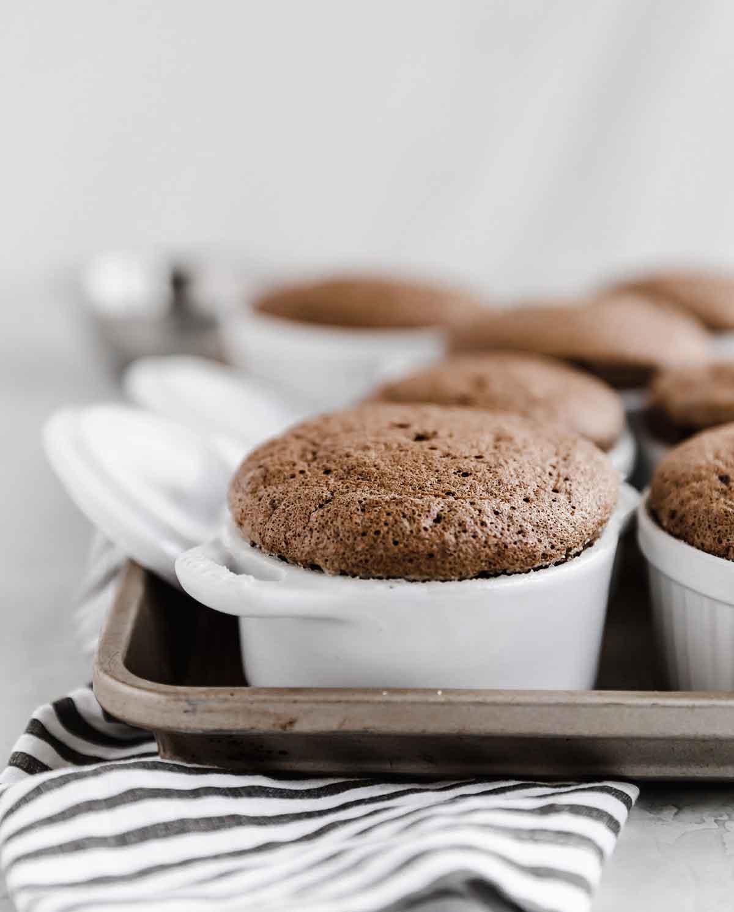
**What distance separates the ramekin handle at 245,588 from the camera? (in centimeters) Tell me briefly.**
The ramekin handle at 245,588 is at a depth of 40.9cm.

